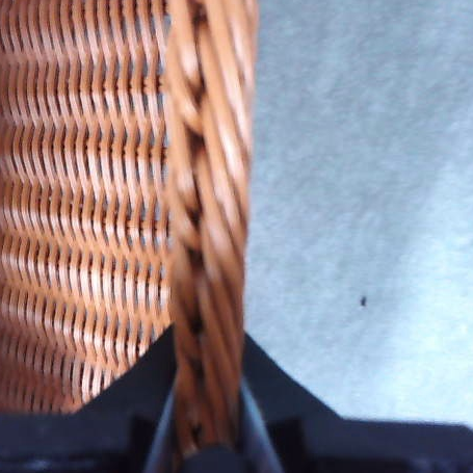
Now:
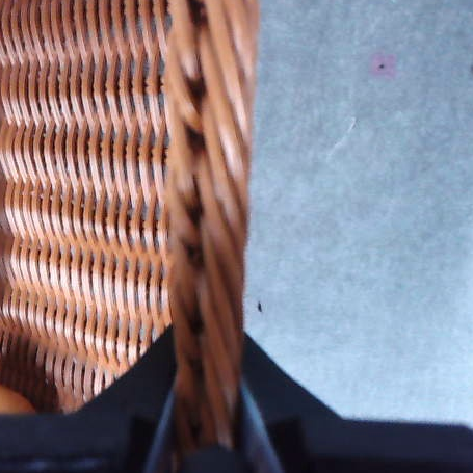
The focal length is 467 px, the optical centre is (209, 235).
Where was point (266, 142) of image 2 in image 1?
[419, 121]
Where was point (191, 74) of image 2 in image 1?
moved
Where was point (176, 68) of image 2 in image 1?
moved
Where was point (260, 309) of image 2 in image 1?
[363, 304]
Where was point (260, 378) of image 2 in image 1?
on the gripper
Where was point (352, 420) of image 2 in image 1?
on the gripper
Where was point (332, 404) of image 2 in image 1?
[422, 412]
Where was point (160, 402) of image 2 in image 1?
on the gripper
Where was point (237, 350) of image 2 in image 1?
on the gripper
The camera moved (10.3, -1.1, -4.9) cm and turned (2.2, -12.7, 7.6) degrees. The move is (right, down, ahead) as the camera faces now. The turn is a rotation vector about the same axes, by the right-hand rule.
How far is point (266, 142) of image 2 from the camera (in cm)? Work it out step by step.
Same point in image 1: (419, 121)
Lens distortion: small
With the camera's turn undone = (419, 121) rotated by (-2.2, 12.7, -7.6) degrees = (537, 88)
Parallax in x = 537 - 266 = 271 px
Pixels from centre = 537 - 209 = 328 px
Depth = (focal length * move right - pixels from centre * move ahead) / parallax = (467 * 10.3 - 328 * (-4.9)) / 271 = (4810.1 - (-1607.2)) / 271 = 6417.3 / 271 = 23.7 cm
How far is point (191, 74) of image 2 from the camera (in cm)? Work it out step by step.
Same point in image 1: it moved, so can't triangulate
Depth ≈ 8.3 cm
